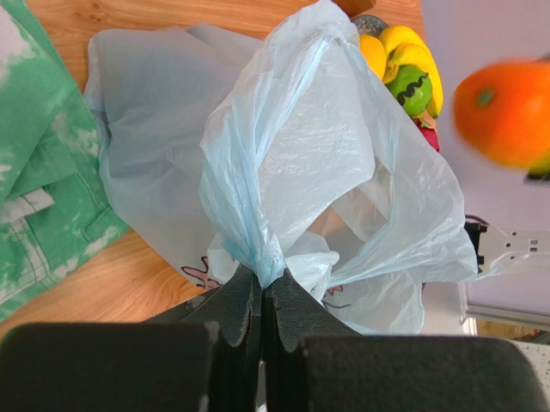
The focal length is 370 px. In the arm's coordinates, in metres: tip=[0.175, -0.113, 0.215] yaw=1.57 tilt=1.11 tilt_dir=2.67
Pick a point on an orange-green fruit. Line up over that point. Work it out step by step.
Orange-green fruit: at (535, 112)
Spot straight below the gripper: (101, 239)
Error right in the picture ≈ 0.130 m
Error up in the picture ≈ 0.074 m
Picture right, in the arm's axes = (cos(yaw), sin(yaw)) = (cos(1.57), sin(1.57)) = (0.001, 1.000)
Picture up, in the arm's axes = (-sin(yaw), cos(yaw)) = (-1.000, 0.001)
Move = error right · picture right + error up · picture up = 0.130 · (0.001, 1.000) + 0.074 · (-1.000, 0.001) = (-0.074, 0.130) m
New position = tip + move = (0.175, -0.113) + (-0.074, 0.130) = (0.101, 0.017) m
Length of the move = √((-0.074)² + 0.130²) = 0.150 m
Lined up before moving (within 0.02 m)? 0.150 ≥ 0.02, so no
